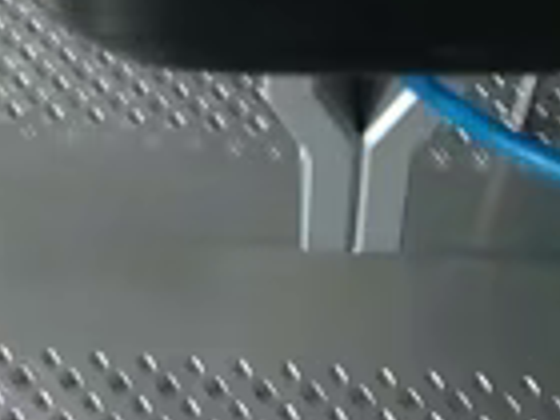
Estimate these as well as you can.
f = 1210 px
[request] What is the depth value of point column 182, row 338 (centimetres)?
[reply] 51.6 centimeters
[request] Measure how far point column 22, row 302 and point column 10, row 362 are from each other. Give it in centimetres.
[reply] 2.9 centimeters
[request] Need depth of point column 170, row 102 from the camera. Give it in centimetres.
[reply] 60.0 centimeters
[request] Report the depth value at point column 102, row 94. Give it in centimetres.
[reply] 60.0 centimeters
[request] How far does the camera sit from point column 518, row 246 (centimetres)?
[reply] 55.6 centimeters
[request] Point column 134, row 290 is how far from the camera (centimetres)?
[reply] 52.8 centimeters
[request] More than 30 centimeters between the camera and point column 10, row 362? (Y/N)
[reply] Y
